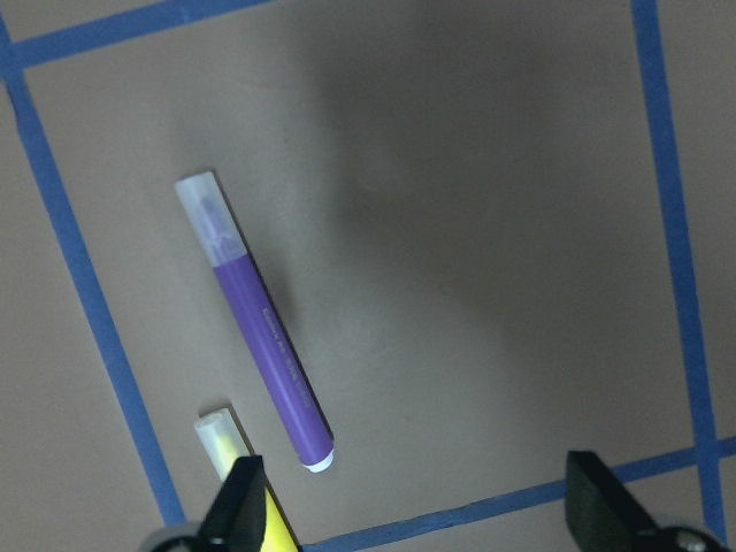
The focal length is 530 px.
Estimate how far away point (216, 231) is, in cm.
20.4
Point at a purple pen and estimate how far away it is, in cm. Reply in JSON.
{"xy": [200, 196], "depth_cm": 20.2}
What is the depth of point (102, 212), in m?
0.203
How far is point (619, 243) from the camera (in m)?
0.213
